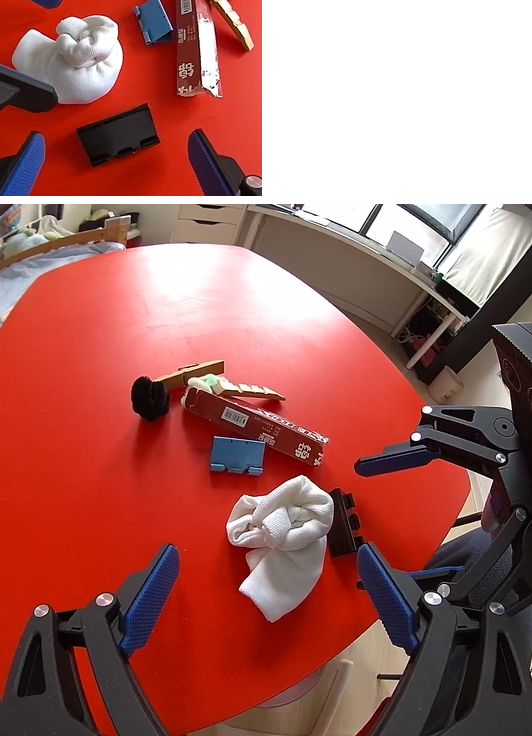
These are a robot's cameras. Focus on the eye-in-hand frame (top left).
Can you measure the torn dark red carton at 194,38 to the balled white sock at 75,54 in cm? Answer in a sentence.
The balled white sock at 75,54 lies at a distance from the torn dark red carton at 194,38 of about 7.5 cm.
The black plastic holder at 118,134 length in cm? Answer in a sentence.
The estimated length of the black plastic holder at 118,134 is 4.0 cm.
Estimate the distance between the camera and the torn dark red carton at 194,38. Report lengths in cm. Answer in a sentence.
The camera is separated from the torn dark red carton at 194,38 by 14.1 cm.
